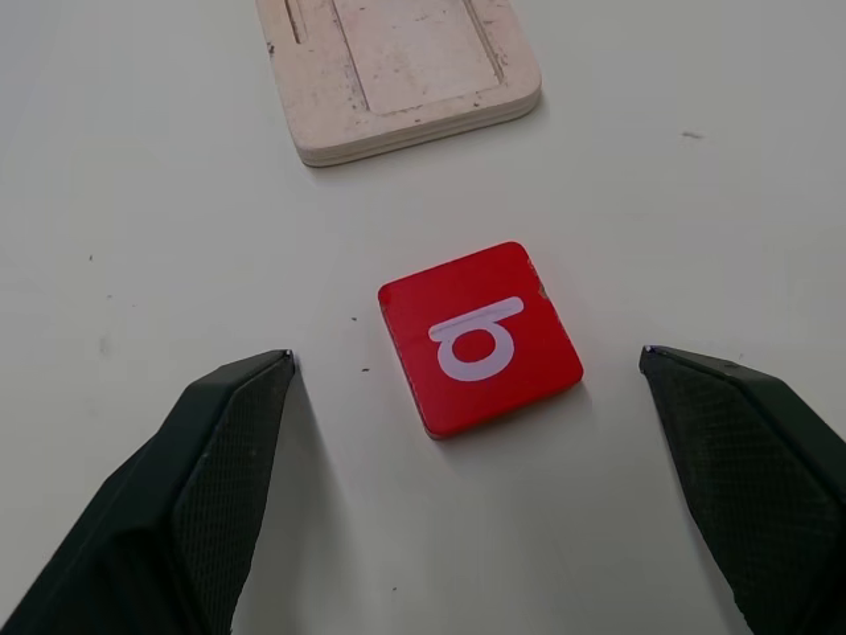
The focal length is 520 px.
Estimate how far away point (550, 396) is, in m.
0.10
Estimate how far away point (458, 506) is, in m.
0.09
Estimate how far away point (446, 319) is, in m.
0.10
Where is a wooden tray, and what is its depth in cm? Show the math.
Position in the image: (380, 76)
Opposite edges: (279, 87), (518, 25)
Size in pixels = sqrt((518 - 279)**2 + (87 - 25)**2) = 247 px
Real size ~ 6.0 cm
Depth = focal length * real size / size in pixels = 520 * 6.0 / 247 = 12.6 cm
